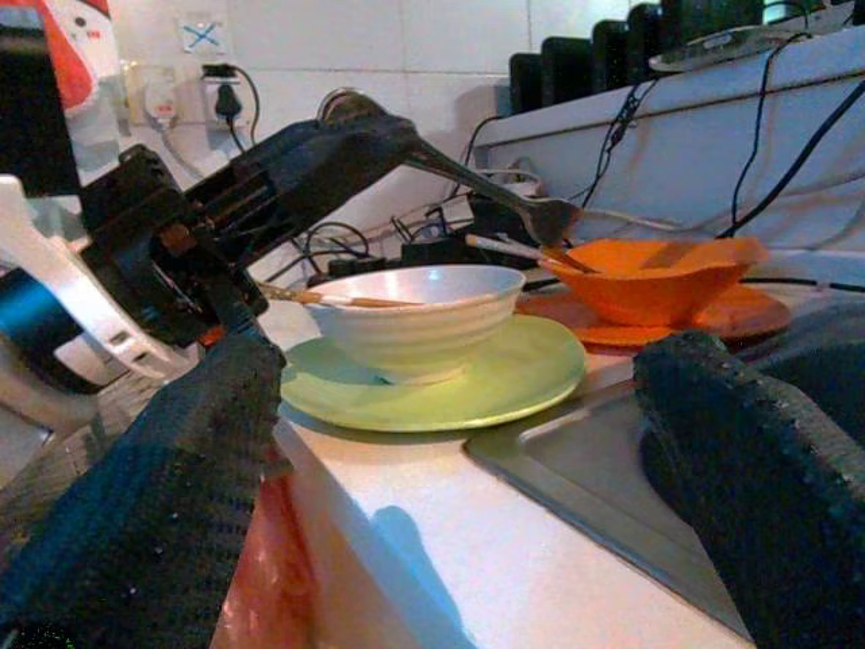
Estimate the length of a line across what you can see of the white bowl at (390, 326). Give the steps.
Physical span ≈ 11.7 cm
Edges: (322, 331), (505, 319)
Apparent span = √((505 - 322)² + (331 - 319)²) = 183 px
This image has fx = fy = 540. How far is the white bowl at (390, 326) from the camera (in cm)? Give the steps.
Depth = focal length × physical span / apparent span = 540 × 11.7 / 183 = 34.5 cm
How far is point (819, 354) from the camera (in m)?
0.396
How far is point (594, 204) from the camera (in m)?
0.781
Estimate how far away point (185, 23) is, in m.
0.731
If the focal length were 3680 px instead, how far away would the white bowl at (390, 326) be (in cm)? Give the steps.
Depth = focal length × physical span / apparent span = 3680 × 11.7 / 183 = 235.3 cm
